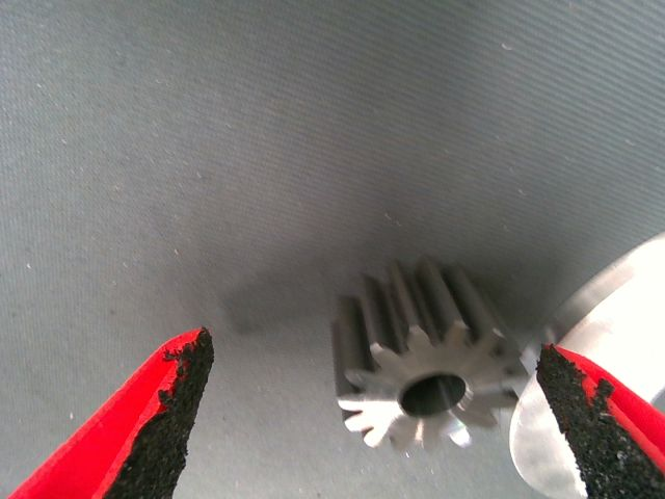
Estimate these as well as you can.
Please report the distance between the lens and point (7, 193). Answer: 7.9cm
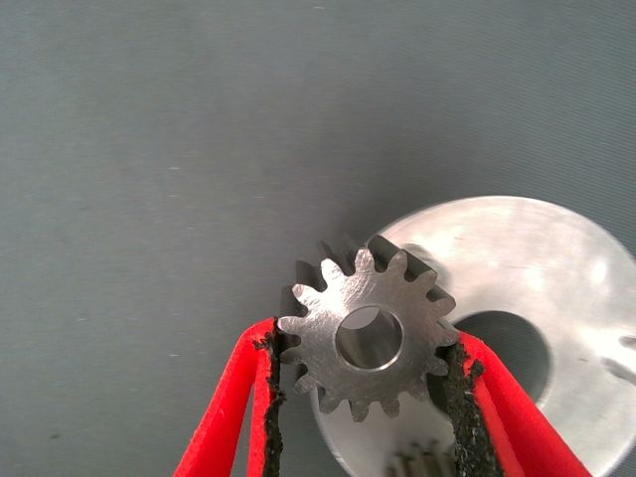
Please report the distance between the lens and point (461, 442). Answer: 7.9cm
